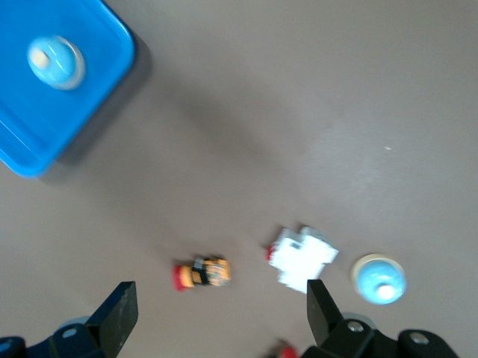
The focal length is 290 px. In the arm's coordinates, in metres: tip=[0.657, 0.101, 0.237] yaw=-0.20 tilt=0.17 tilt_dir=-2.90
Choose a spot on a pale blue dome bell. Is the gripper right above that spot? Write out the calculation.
Pale blue dome bell: at (55, 60)
Spot straight below the gripper: (257, 190)
Error right in the picture: about -0.253 m
Error up in the picture: about 0.174 m
Picture right, in the arm's axes = (cos(yaw), sin(yaw)) = (cos(-0.20), sin(-0.20)) = (0.980, -0.199)
Picture up, in the arm's axes = (-sin(yaw), cos(yaw)) = (0.199, 0.980)
Move = error right * picture right + error up * picture up = -0.253 * (0.980, -0.199) + 0.174 * (0.199, 0.980) = (-0.213, 0.221) m
New position = tip + move = (0.657, 0.101) + (-0.213, 0.221) = (0.444, 0.322) m
Distance to move = sqrt((-0.213)^2 + 0.221^2) = 0.307 m
Lined up (within 0.02 m)? 0.307 >= 0.02, so no
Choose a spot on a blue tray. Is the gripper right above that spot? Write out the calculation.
Blue tray: at (42, 117)
Spot straight below the gripper: (257, 190)
Error right in the picture: about -0.315 m
Error up in the picture: about 0.105 m
Picture right, in the arm's axes = (cos(yaw), sin(yaw)) = (cos(-0.20), sin(-0.20)) = (0.980, -0.199)
Picture up, in the arm's axes = (-sin(yaw), cos(yaw)) = (0.199, 0.980)
Move = error right * picture right + error up * picture up = -0.315 * (0.980, -0.199) + 0.105 * (0.199, 0.980) = (-0.288, 0.166) m
New position = tip + move = (0.657, 0.101) + (-0.288, 0.166) = (0.369, 0.267) m
Distance to move = sqrt((-0.288)^2 + 0.166^2) = 0.332 m
Lined up (within 0.02 m)? 0.332 >= 0.02, so no
